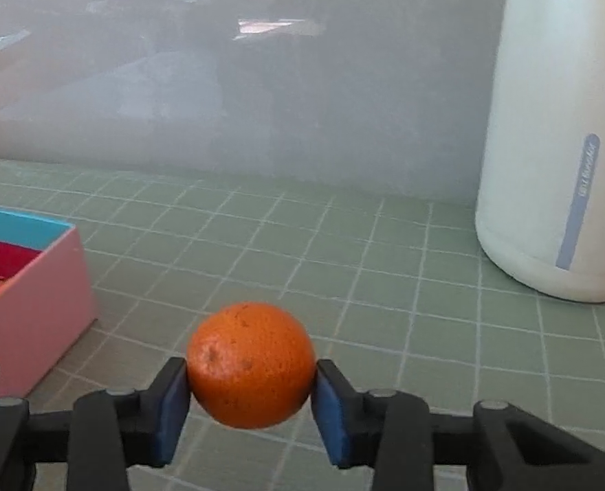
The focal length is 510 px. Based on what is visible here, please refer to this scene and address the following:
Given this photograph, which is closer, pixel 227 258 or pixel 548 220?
pixel 548 220

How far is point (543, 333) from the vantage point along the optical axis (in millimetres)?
257

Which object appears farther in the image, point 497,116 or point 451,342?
point 497,116

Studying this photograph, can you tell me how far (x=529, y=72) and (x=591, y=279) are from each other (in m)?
0.122

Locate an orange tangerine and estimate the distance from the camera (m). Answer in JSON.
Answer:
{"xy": [250, 365], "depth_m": 0.116}

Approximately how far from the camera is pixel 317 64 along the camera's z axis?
1.291 ft

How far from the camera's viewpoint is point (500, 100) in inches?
10.89

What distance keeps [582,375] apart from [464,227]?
155 millimetres

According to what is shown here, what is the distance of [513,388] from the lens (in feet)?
0.733

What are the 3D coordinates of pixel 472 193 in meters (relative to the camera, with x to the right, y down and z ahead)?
(0.140, -0.042, 0.403)

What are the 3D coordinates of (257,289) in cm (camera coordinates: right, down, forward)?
(-2.6, 2.5, 29.3)

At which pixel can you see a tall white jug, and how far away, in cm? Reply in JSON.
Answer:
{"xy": [601, 86], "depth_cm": 21.9}

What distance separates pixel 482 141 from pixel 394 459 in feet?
1.159

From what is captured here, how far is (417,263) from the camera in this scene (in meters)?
0.317

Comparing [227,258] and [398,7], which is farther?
[398,7]

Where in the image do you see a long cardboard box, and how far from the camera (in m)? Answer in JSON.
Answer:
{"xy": [27, 316], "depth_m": 0.205}

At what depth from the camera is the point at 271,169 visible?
1.476 ft

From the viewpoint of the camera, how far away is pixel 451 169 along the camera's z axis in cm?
40.0

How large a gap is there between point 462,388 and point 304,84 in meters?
0.275

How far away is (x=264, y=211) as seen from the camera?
0.373 m
